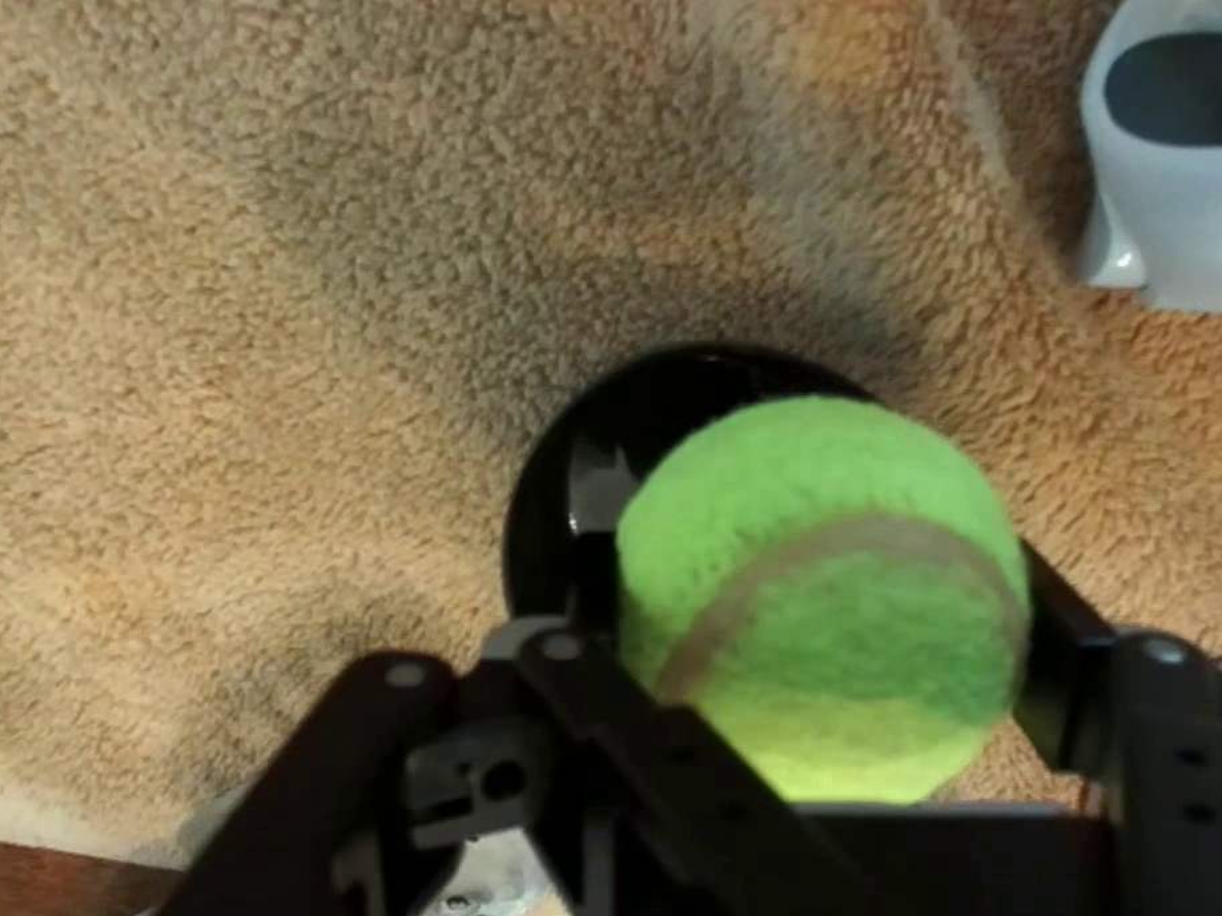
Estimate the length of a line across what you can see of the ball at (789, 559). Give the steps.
Actual size ~ 6.1 cm
Endpoints: (661, 459), (998, 722)
Apparent size = sqrt((998 - 661)**2 + (722 - 459)**2) = 427 px
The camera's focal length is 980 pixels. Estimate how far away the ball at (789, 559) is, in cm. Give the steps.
Distance = focal length * actual size / apparent size = 980 * 6.1 / 427 = 14.0 cm
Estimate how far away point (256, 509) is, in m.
0.20
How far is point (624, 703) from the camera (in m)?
0.10
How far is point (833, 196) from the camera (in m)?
0.18
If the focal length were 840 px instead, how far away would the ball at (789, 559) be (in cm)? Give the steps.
Distance = focal length * actual size / apparent size = 840 * 6.1 / 427 = 12.0 cm
